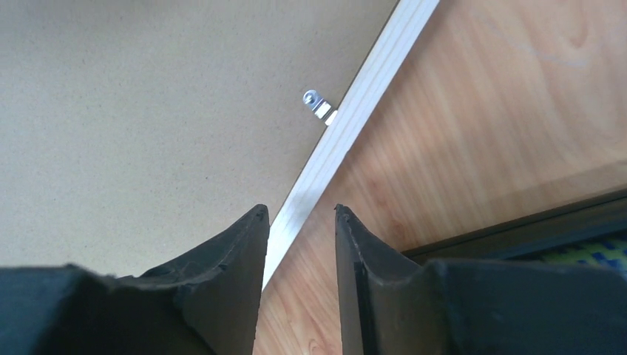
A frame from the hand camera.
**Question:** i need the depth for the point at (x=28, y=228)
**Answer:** 23.2 centimeters

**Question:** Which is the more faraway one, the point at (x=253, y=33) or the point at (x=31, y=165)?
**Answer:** the point at (x=31, y=165)

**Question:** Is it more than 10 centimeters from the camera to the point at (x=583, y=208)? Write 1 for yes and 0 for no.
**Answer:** 1

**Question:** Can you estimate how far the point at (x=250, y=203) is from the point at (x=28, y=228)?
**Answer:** 17.7 centimeters

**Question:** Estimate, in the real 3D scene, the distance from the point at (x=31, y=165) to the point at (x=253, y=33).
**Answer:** 18.3 centimeters

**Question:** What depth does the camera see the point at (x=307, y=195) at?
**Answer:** 17.3 centimeters

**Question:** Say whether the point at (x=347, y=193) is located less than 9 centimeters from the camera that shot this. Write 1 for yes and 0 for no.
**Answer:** 0

